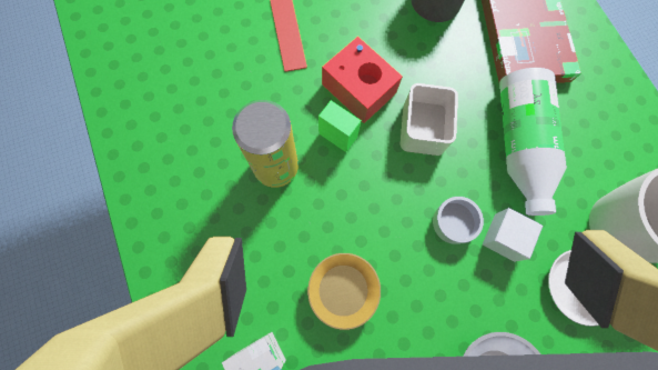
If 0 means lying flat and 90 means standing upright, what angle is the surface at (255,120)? 0°
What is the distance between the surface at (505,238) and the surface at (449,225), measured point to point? 6.2 centimeters
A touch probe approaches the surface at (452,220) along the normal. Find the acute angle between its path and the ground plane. 90°
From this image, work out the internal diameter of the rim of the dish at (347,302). 7.4 centimeters
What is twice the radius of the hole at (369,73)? 2.9 centimeters
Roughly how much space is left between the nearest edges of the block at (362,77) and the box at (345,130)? 2.0 centimeters
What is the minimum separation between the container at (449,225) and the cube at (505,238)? 1.3 centimeters
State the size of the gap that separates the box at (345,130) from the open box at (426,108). 5.3 centimeters
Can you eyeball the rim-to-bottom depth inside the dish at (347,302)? 2.4 centimeters
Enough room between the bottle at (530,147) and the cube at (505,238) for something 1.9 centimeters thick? no
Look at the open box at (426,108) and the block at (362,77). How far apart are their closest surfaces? 1.6 centimeters
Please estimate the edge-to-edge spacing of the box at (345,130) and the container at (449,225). 12.6 centimeters
